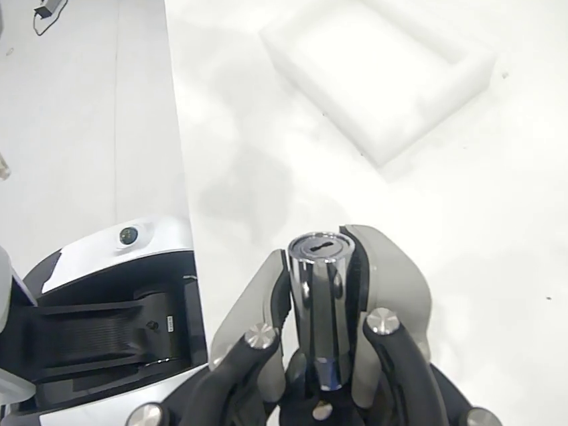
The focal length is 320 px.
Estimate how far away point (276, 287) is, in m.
0.10
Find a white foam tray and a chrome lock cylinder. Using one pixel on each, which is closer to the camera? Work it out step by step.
White foam tray: pixel (378, 67), depth ~ 38.5 cm
Chrome lock cylinder: pixel (315, 301), depth ~ 10.3 cm
Comparison: 10.3 < 38.5
Closer to the camera: chrome lock cylinder
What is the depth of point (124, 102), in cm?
153.6
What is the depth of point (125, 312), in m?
0.81
